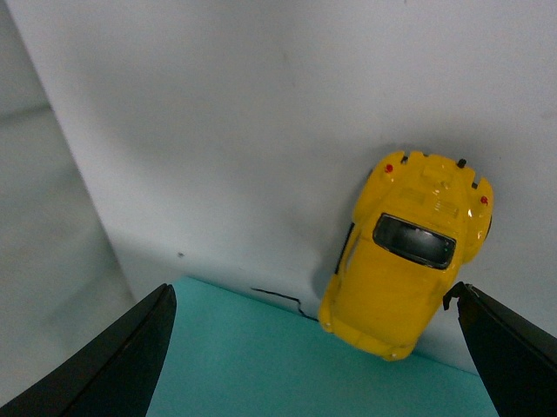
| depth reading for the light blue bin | 17.4cm |
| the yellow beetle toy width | 3.8cm |
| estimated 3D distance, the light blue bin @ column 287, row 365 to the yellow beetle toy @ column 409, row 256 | 9.7cm |
